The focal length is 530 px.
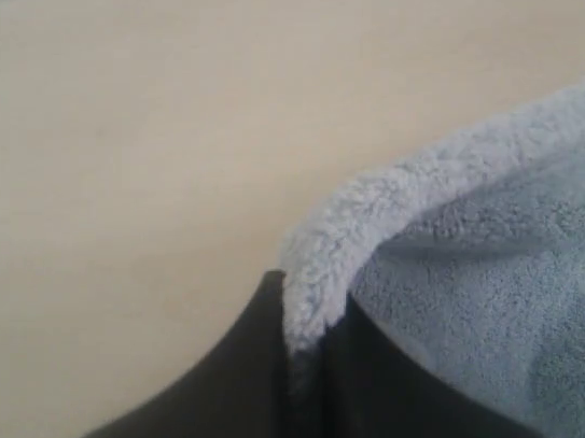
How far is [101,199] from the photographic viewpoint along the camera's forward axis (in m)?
0.349

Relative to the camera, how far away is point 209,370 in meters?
0.076

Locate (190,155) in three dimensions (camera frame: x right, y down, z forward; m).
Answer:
(-0.066, -0.041, 0.341)

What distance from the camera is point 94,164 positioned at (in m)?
0.368

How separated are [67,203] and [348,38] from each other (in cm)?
21.6

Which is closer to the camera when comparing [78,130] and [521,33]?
[521,33]

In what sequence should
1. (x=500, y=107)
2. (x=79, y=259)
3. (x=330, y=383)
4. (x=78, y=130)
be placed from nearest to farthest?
(x=330, y=383)
(x=500, y=107)
(x=79, y=259)
(x=78, y=130)

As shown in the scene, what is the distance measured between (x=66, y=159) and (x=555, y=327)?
1.066 ft

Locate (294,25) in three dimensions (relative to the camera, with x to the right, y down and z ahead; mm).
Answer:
(2, -136, 366)

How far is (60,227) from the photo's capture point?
35.0 cm

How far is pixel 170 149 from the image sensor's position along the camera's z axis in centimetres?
35.0

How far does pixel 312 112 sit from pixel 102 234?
0.151m

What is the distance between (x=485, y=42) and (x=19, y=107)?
35.4cm

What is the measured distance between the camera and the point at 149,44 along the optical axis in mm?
411

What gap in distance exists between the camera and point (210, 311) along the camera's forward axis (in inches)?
11.14

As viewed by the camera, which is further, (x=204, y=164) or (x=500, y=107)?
(x=204, y=164)

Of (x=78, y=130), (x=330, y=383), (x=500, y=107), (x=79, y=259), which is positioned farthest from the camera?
(x=78, y=130)

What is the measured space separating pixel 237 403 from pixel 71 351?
10.56 inches

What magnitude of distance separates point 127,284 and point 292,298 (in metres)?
0.230

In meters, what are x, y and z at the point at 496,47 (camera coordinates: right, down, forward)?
(0.117, -0.098, 0.300)

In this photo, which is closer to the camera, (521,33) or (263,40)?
(521,33)

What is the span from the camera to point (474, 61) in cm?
30.1

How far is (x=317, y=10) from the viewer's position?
36.5cm
